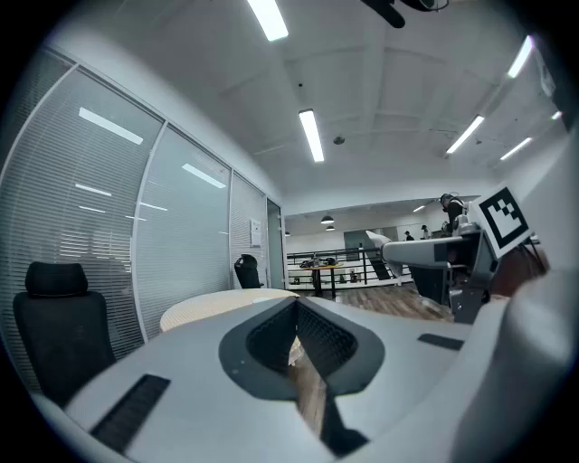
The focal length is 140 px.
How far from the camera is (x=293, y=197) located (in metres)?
3.727

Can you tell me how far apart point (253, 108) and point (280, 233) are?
9.334ft

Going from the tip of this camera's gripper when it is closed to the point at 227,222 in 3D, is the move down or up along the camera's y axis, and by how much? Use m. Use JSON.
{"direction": "up", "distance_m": 0.166}

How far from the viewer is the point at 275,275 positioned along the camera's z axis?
3277 millimetres

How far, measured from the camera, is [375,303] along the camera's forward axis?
2.077 m

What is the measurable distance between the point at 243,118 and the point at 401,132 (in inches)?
137.05

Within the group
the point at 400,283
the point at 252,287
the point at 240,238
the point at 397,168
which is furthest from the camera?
the point at 397,168

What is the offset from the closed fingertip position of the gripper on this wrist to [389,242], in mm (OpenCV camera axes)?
(112, -38, 37)

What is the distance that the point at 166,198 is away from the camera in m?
0.925

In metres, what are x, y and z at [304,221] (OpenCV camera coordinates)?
(0.491, -0.360, 5.132)

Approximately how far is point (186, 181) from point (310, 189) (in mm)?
2986

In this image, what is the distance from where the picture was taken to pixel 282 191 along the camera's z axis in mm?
3813

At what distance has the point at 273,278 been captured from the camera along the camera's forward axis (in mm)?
3230

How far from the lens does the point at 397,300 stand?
195.6 cm

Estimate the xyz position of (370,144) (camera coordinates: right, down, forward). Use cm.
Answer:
(197.2, -216.3, 280.1)

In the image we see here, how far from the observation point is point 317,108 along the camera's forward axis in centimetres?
197.9

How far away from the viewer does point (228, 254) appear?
1.639 meters

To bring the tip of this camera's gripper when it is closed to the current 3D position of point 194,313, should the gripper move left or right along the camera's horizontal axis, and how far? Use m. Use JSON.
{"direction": "left", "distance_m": 0.635}

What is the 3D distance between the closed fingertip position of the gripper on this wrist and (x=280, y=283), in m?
3.514

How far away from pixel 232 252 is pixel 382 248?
1816mm

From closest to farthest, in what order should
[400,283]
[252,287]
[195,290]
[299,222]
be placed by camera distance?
1. [195,290]
2. [252,287]
3. [400,283]
4. [299,222]

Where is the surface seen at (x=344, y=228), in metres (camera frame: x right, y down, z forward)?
(1.925, -0.082, 4.796)

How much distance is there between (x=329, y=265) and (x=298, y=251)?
2.642 metres

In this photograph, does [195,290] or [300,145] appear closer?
[195,290]

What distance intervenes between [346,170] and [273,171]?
6.308ft

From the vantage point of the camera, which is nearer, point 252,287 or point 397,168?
point 252,287

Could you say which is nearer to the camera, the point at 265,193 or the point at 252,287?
the point at 252,287
